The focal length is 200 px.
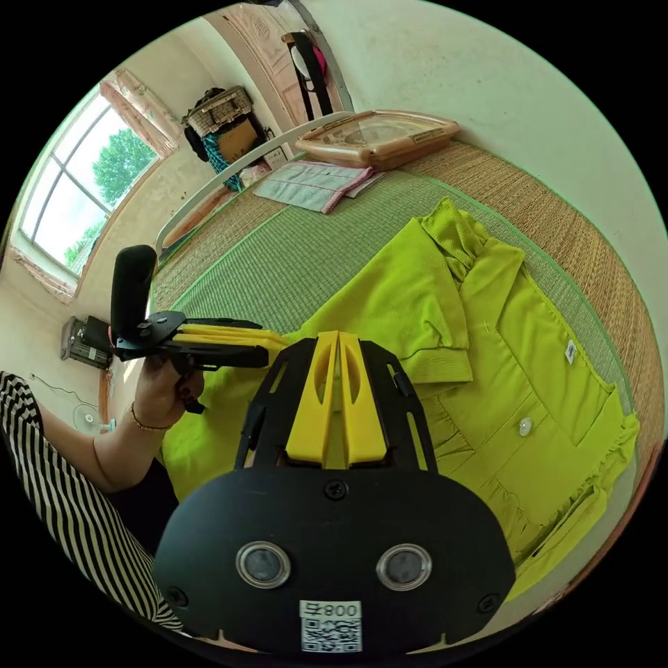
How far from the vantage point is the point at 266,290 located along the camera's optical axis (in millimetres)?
372

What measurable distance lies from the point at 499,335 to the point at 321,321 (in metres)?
0.26

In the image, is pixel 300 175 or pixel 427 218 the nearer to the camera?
pixel 427 218

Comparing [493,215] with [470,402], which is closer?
[470,402]

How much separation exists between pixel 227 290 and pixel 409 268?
392 millimetres

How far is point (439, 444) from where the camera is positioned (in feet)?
0.65

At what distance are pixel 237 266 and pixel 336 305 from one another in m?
0.32

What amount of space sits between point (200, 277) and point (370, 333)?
51.3 centimetres

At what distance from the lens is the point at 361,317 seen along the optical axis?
0.27 m

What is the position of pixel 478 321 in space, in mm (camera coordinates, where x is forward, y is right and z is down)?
(227, 194, -25)

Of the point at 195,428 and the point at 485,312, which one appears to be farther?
the point at 195,428

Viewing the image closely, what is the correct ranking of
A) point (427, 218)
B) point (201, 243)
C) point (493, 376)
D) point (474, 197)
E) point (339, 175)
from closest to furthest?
point (493, 376) → point (427, 218) → point (474, 197) → point (339, 175) → point (201, 243)

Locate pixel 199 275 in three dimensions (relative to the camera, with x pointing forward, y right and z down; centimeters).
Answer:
(48.0, -40.9, -18.9)

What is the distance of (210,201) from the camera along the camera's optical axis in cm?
226.2

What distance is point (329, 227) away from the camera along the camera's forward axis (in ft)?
1.25

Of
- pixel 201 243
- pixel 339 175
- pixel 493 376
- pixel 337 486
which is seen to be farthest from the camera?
pixel 201 243

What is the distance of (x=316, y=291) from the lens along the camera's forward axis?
0.34 m

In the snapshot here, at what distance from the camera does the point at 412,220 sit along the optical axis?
0.904 ft

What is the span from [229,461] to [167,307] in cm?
52.6

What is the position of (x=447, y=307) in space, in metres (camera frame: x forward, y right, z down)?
(0.234, 0.147, -0.043)

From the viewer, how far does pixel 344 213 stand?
38.3 centimetres

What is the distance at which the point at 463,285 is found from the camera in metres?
0.24

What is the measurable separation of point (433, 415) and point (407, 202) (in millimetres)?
408
